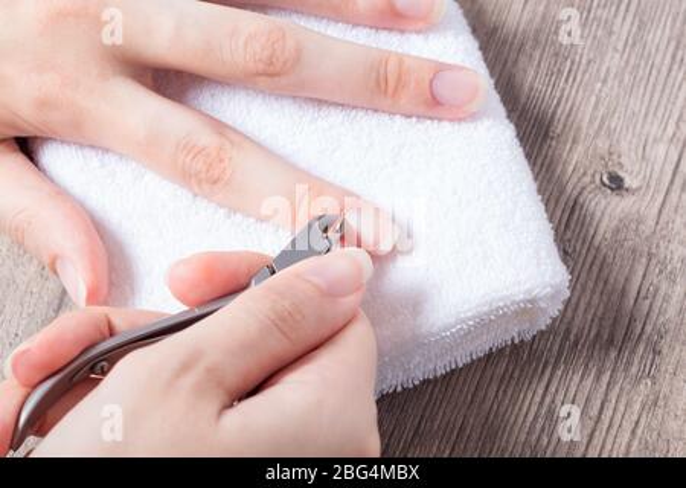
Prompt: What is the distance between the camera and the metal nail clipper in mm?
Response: That's 307 mm.

